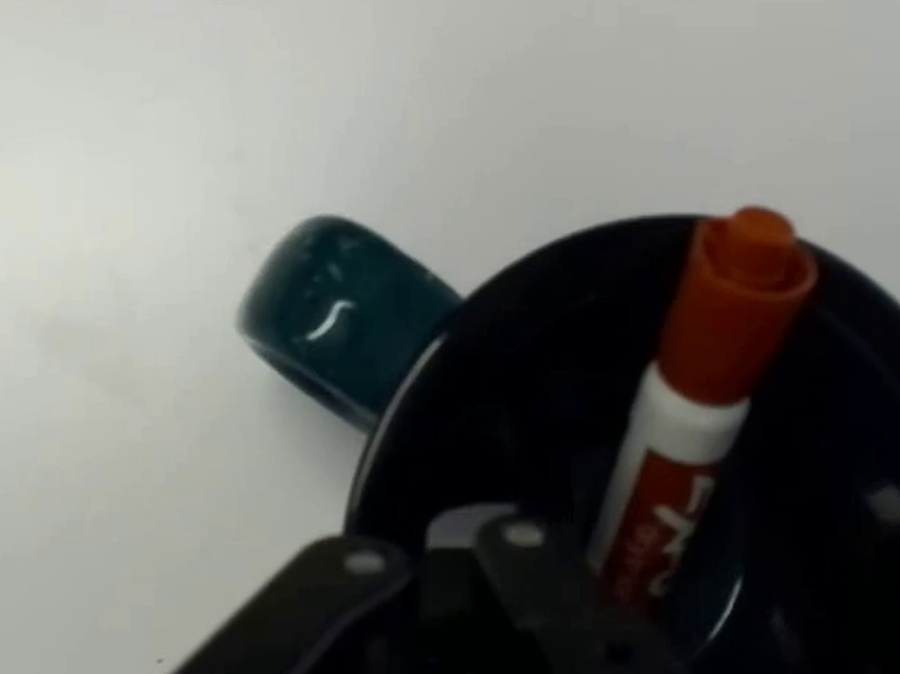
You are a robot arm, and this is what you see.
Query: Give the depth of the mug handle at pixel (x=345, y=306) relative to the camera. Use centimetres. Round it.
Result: About 17 centimetres.
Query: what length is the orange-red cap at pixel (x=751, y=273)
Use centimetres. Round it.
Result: About 3 centimetres.
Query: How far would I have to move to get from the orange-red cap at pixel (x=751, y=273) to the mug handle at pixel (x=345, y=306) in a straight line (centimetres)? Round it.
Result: About 6 centimetres.
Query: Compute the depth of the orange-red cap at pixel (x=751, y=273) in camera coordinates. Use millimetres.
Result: About 143 millimetres.
